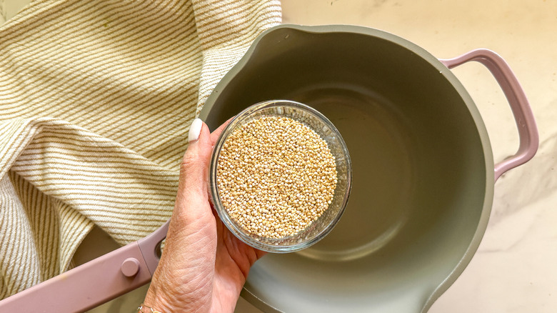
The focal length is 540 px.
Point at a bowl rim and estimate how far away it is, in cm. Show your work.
Pixel: (215, 189)
Opposite edges: (273, 101), (276, 252)
Span in pixels = sqrt((276 - 273)^2 + (252 - 101)^2) = 151 px
Physical span ≈ 10.4 cm
Distance from the camera = focal length * physical span / span in pixels = 540 * 10.4 / 151 = 37.2 cm
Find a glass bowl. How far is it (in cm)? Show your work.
Pixel: (340, 170)
Opposite edges: (288, 100), (289, 251)
Span in pixels = sqrt((289 - 288)^2 + (251 - 100)^2) = 151 px
Physical span ≈ 11.1 cm
Distance from the camera = focal length * physical span / span in pixels = 540 * 11.1 / 151 = 39.7 cm
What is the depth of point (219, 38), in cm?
42.5
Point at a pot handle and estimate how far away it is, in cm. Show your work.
Pixel: (513, 101)
Opposite edges: (482, 48), (530, 159)
Span in pixels = sqrt((530 - 482)^2 + (159 - 48)^2) = 121 px
Physical span ≈ 8.7 cm
Distance from the camera = focal length * physical span / span in pixels = 540 * 8.7 / 121 = 38.8 cm
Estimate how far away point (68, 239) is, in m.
0.407
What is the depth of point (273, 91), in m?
0.442
